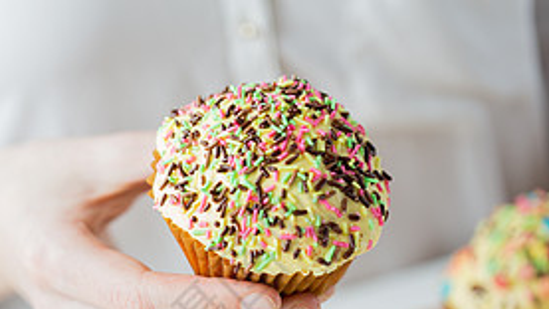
What does the brown paper liner at (x=236, y=270) measure lengthwise in cm? Round it.
Answer: 6 centimetres.
Could a parallel gripper set to 10 centimetres close around the cupcake with sprinkles at (x=270, y=185)? Answer yes or no.
Answer: Yes.
Estimate depth: the brown paper liner at (x=236, y=270). Use cm. Round it.
Answer: 52 centimetres.
